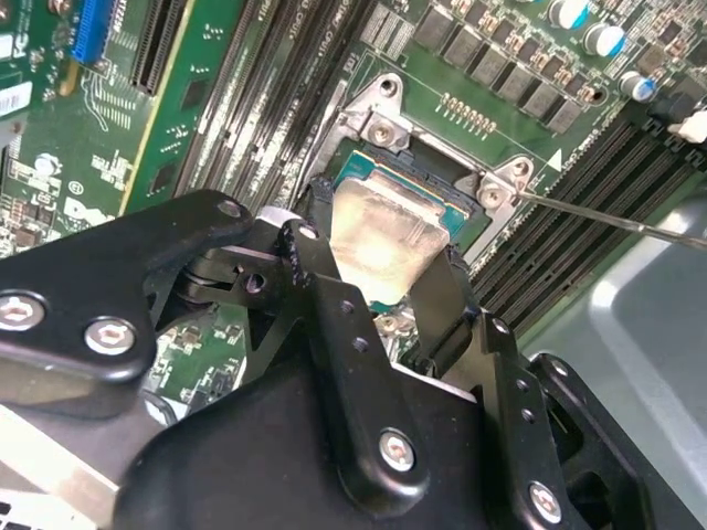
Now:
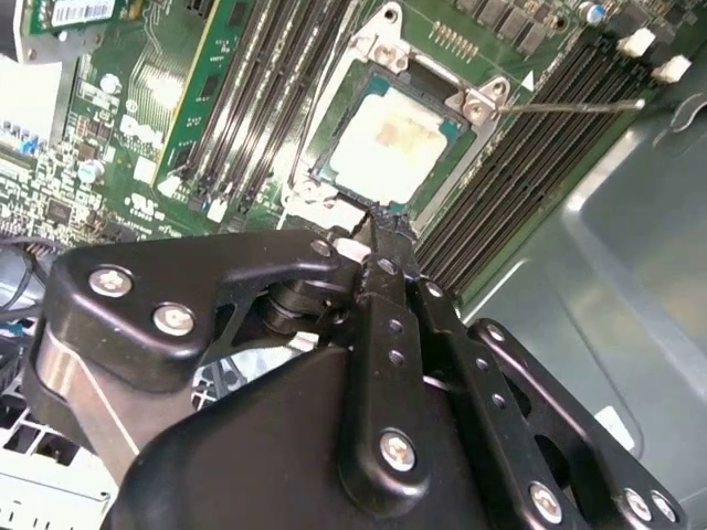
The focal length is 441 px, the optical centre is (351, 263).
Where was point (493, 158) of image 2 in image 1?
[511, 245]
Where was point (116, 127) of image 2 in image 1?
[59, 210]
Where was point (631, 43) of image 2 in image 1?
[688, 127]
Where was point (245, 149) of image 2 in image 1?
hidden
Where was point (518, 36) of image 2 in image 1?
[546, 113]
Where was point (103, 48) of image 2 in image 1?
[35, 125]
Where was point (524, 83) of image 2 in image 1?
[550, 162]
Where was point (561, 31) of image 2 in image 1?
[598, 104]
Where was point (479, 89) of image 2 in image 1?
[497, 171]
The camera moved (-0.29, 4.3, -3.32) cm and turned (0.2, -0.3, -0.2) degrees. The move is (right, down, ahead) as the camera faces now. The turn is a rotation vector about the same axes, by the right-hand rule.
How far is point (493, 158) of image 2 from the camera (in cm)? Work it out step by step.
Match in image 1: (511, 245)
Lens distortion: small
Corrected for the turn = (511, 245) rotated by (-0.2, 0.3, 0.2) degrees = (514, 247)
Shift in y = 247 − 158 = 89 px
Pixels from centre = 247 − 263 = -16 px
Depth = (focal length × move down − pixels from centre × move ahead) / shift = (441 × 4.3 − (-16) × (-3.32)) / 89 = (1896.3 − 53.12) / 89 = 1843.18 / 89 = 20.7 cm
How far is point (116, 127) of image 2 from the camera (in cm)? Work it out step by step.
Match in image 1: (59, 210)
Lens distortion: small
Corrected for the turn = (59, 210) rotated by (-0.2, 0.3, 0.2) degrees = (63, 211)
Shift in y = 211 − 127 = 84 px
Pixels from centre = 211 − 263 = -52 px
Depth = (focal length × move down − pixels from centre × move ahead) / shift = (441 × 4.3 − (-52) × (-3.32)) / 84 = (1896.3 − 172.64) / 84 = 1723.66 / 84 = 20.5 cm
